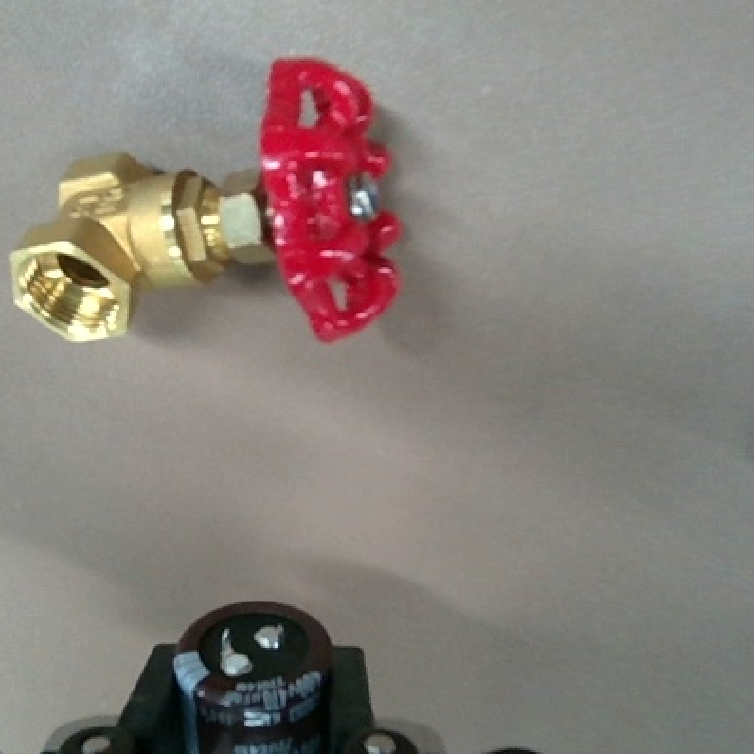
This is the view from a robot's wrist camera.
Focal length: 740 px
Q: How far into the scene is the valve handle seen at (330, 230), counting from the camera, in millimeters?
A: 124mm
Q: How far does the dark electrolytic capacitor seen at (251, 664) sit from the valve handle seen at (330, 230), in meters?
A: 0.080m
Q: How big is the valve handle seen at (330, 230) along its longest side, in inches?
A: 1.9in
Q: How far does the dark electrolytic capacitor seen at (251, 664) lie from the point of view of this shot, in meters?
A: 0.137m
